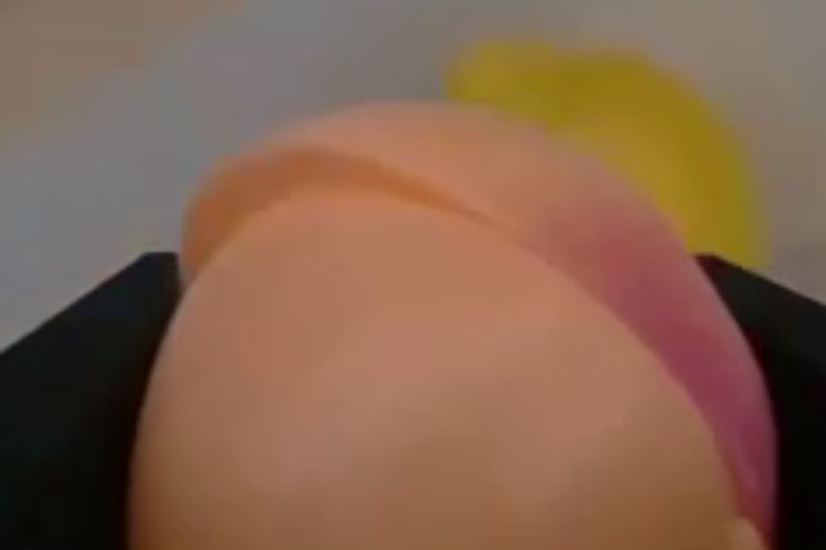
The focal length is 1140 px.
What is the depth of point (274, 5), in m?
0.197
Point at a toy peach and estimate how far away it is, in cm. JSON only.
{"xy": [449, 502], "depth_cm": 6.7}
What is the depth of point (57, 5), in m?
0.196
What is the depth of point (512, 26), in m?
0.197
